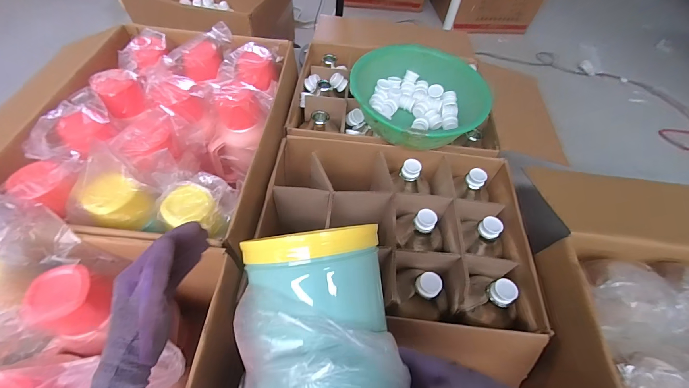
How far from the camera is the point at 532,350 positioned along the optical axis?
59.6 centimetres

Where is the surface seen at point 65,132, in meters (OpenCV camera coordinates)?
(-0.616, -0.135, 0.698)

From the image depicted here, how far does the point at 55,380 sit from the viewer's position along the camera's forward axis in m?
0.450

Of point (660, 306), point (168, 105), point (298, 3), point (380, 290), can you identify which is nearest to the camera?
point (380, 290)

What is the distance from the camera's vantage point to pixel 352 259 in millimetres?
354

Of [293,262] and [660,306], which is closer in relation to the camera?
[293,262]

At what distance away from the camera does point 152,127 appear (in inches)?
29.14

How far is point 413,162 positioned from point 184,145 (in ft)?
1.867

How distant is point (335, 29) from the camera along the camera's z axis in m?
1.243

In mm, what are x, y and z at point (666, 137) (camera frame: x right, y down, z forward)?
(1670, -293, 1662)

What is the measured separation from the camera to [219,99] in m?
0.801

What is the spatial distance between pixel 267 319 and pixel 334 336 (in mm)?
63

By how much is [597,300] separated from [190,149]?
938 millimetres

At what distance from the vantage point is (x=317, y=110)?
92.0cm

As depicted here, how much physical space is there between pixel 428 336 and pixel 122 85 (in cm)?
94.4

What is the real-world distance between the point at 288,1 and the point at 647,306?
167.8cm

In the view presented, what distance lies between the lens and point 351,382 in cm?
28.3

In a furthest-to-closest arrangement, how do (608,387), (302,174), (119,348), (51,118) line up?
1. (302,174)
2. (51,118)
3. (608,387)
4. (119,348)

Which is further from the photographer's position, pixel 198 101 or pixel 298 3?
pixel 298 3

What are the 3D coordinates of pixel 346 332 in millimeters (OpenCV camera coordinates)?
(2, 128, 291)

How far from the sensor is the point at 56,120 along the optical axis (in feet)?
2.235

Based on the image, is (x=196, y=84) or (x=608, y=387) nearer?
(x=608, y=387)

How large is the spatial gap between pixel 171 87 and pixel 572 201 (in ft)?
4.780
